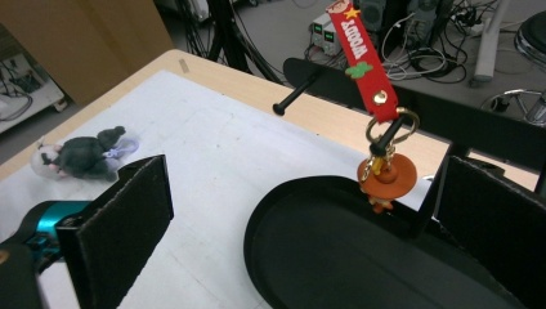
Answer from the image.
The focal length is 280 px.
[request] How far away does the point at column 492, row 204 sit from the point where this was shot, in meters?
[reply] Estimated at 0.071 meters.
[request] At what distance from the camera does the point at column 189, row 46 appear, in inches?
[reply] Maybe 48.0 inches.
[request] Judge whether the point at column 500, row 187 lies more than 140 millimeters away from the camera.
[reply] no
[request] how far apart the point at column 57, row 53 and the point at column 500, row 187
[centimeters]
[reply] I get 191.9 centimeters.
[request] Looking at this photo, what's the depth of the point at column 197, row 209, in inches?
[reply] Its depth is about 14.0 inches.
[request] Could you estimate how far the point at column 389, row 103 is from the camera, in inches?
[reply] Its depth is about 6.0 inches.
